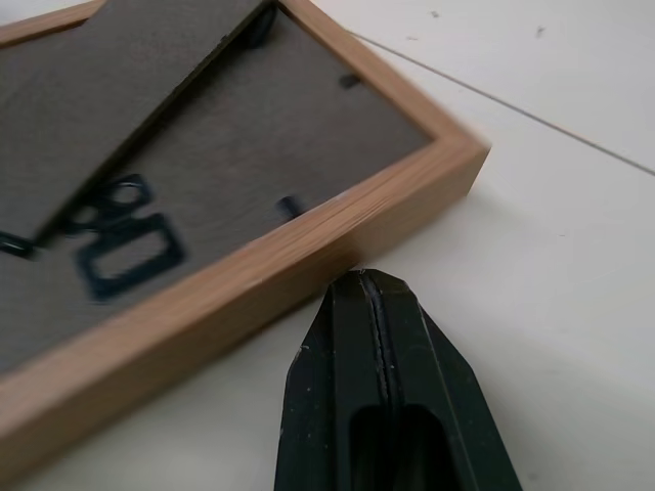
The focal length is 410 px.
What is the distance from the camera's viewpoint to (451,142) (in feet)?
0.32

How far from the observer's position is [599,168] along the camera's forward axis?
13.0 cm

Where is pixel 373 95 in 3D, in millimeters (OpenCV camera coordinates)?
(14, -41, 109)

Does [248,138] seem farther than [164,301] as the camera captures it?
Yes

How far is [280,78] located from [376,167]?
0.146 ft

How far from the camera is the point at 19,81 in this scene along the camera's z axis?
5.28 inches

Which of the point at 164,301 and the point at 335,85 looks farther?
the point at 335,85

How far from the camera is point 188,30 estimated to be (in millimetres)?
117

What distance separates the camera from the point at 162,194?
0.10 metres

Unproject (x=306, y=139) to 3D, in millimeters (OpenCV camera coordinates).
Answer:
(-4, -27, 104)

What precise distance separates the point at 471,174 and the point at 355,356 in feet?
0.20

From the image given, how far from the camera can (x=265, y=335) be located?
0.10 meters

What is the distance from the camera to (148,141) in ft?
0.35

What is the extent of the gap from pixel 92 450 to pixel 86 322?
0.03 m

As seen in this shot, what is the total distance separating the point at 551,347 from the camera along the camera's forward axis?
9.6cm

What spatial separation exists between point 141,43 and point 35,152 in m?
0.04

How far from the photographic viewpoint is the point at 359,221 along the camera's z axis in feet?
0.27

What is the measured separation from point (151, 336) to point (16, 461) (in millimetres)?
41

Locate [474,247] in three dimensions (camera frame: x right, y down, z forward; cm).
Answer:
(4.2, 0.0, 11.1)

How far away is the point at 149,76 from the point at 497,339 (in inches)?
4.53
